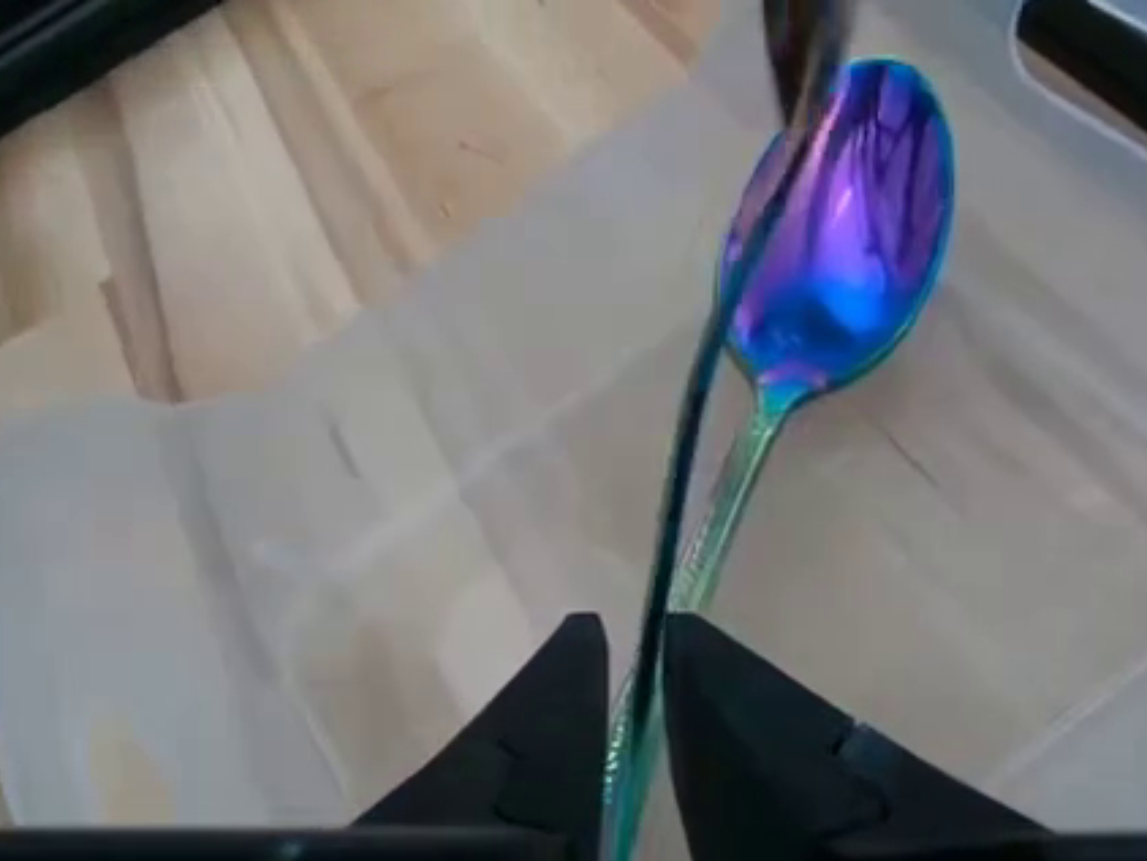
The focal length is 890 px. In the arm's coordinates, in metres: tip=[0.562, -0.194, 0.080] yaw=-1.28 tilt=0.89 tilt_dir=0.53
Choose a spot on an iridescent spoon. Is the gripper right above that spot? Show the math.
Iridescent spoon: pixel (835, 281)
Where the gripper would land: (721, 760)
Gap right in the picture ~ 0.032 m
Gap up in the picture ~ 0.074 m
Picture right, in the arm's axes = (cos(yaw), sin(yaw)) = (cos(-1.28), sin(-1.28)) = (0.287, -0.958)
Picture up, in the arm's axes = (-sin(yaw), cos(yaw)) = (0.958, 0.287)
Move = gap right * picture right + gap up * picture up = 0.032 * (0.287, -0.958) + 0.074 * (0.958, 0.287) = (0.080, -0.009) m
Goal = tip + move = (0.562, -0.194) + (0.080, -0.009) = (0.642, -0.203) m
Length of the move = sqrt(0.080**2 + (-0.009)**2) = 0.081 m
Lined up (within 0.02 m)? 0.081 >= 0.02, so no
